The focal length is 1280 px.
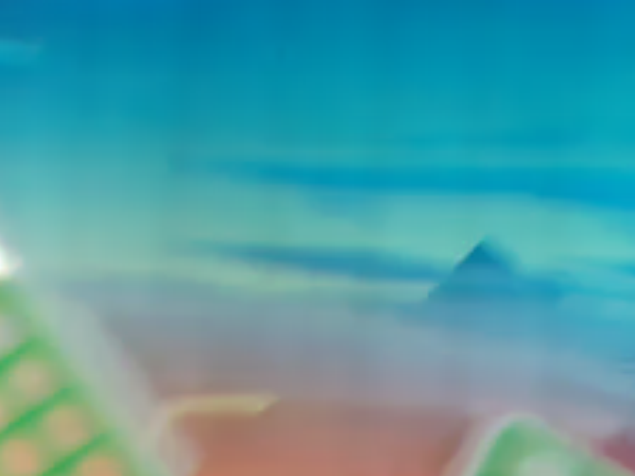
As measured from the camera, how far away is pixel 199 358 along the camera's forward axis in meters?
0.520

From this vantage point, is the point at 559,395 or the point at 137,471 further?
the point at 559,395

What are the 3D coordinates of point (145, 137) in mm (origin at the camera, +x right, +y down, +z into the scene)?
(-70, -41, 532)

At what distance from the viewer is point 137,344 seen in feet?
1.713

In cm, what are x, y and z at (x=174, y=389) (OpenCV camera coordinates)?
(-5.8, 6.2, 51.9)

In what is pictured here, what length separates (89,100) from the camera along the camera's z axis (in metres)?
0.534

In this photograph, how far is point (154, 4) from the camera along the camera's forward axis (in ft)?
1.765

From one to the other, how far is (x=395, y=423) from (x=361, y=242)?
0.247 feet

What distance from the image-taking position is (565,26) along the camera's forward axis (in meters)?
0.529

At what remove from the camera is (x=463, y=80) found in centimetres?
52.8

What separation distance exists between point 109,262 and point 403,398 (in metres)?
0.133

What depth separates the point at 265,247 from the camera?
20.65 inches

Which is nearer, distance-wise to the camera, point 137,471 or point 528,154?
point 137,471

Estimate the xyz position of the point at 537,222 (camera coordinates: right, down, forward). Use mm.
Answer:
(90, -6, 520)

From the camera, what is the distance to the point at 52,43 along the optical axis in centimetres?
53.8

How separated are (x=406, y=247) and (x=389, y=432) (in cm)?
7.5

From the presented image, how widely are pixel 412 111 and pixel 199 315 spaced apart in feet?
0.395

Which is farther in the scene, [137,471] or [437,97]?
[437,97]

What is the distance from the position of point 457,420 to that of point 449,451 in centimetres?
1.3

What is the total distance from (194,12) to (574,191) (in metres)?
0.172

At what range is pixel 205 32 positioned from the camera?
536 mm
